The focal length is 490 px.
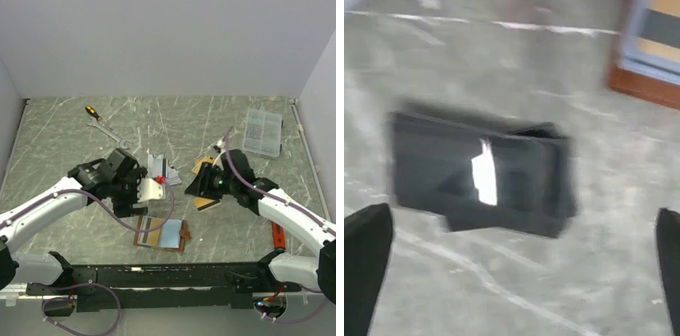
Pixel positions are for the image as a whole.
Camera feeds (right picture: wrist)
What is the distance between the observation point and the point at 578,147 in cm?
26.0

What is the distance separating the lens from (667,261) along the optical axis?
13.5 centimetres

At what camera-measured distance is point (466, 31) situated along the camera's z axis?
255 millimetres

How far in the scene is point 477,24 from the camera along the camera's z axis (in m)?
0.25

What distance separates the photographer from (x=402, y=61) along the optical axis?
0.899 feet

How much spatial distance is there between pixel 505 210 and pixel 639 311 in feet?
0.33

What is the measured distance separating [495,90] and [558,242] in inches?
3.74

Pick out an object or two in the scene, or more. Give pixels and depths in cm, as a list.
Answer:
- black pouch [481, 182]: 27.1 cm
- card holder [438, 166]: 27.6 cm

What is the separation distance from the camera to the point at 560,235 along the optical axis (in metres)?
0.28

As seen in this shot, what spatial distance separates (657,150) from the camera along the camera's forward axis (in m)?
0.25

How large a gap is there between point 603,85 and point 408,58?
10.9 centimetres

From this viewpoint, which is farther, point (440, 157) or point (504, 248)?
point (504, 248)

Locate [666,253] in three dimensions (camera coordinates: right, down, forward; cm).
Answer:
(4.4, 2.4, 13.7)

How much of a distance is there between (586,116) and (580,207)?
2.08 inches

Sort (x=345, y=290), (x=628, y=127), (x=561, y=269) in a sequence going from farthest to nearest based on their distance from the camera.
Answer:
(x=561, y=269) → (x=628, y=127) → (x=345, y=290)

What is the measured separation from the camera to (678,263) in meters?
0.12

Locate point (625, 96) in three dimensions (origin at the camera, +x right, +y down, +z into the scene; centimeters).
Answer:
(5.7, -3.6, 24.2)
